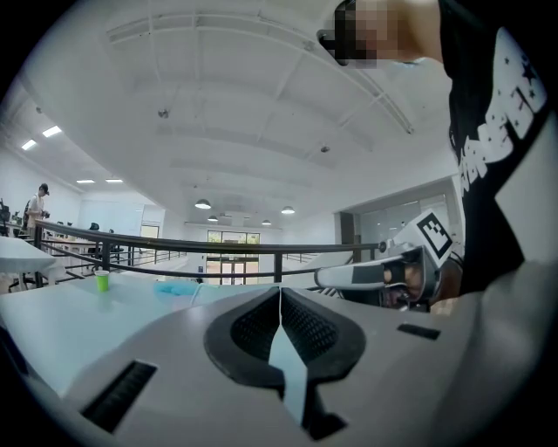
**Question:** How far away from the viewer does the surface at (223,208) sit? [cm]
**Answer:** 688.5 cm

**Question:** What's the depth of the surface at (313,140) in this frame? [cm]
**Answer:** 328.1 cm

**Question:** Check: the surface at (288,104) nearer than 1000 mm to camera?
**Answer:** Nope

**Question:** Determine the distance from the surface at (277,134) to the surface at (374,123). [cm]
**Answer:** 245.7 cm

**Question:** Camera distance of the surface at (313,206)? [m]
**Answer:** 5.940 m

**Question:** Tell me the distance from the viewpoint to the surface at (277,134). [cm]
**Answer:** 311.6 cm

